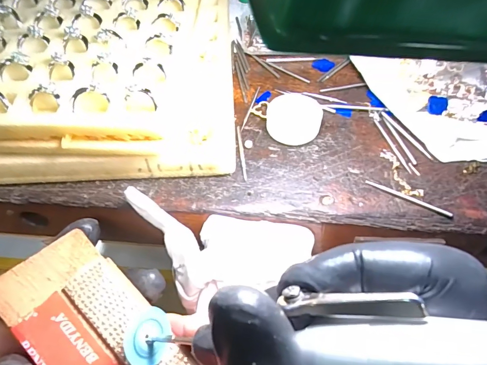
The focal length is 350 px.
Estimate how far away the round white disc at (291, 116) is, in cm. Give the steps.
Edge pixels: (265, 119), (322, 119)
Physical size ≈ 3.4 cm
Size in the image = 322 - 265 = 57 px
Distance from the camera = focal length * physical size / size in the image = 350 * 3.4 / 57 = 20.9 cm
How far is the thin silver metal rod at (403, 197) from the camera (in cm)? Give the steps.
Edge pixels: (365, 181), (453, 217)
Physical size ≈ 4.9 cm
Size in the image = sqrt((453 - 365)^2 + (217 - 181)^2) = 95 px
Distance from the camera = focal length * physical size / size in the image = 350 * 4.9 / 95 = 18.1 cm
